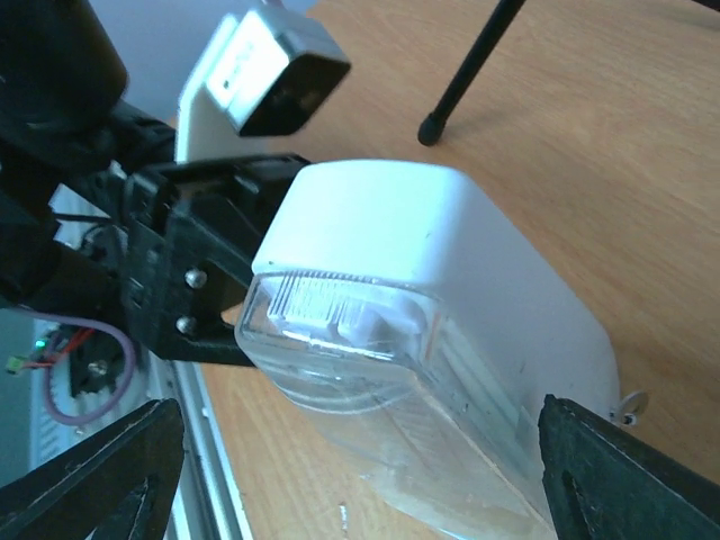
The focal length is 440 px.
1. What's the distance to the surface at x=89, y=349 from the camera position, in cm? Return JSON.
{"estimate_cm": 38.7}
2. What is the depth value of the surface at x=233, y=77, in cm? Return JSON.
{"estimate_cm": 15.3}
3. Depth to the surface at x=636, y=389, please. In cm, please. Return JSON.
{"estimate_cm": 21.6}
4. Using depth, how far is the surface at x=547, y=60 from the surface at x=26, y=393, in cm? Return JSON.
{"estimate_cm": 54.8}
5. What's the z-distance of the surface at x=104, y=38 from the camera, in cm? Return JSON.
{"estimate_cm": 18.4}
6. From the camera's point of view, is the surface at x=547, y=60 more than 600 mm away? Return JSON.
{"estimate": false}
